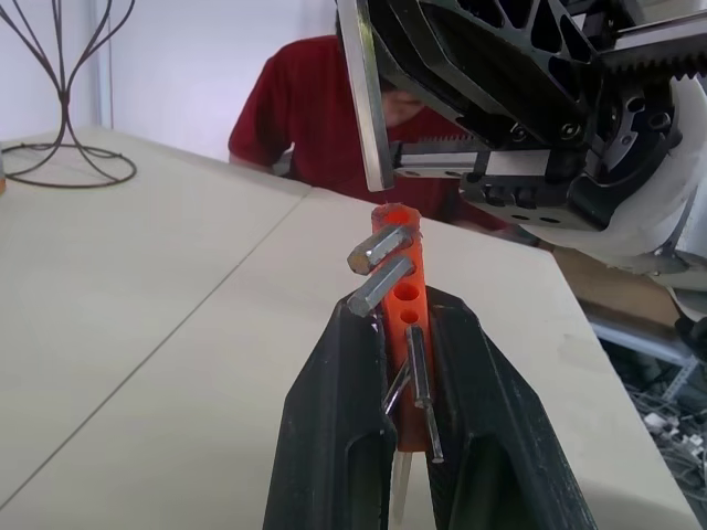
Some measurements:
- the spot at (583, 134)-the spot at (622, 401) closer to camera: The spot at (583, 134).
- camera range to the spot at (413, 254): 3.4 inches.
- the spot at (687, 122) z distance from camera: 4.4 inches.
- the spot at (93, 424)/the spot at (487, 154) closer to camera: The spot at (487, 154).
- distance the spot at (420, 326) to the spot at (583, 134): 2.6 inches.
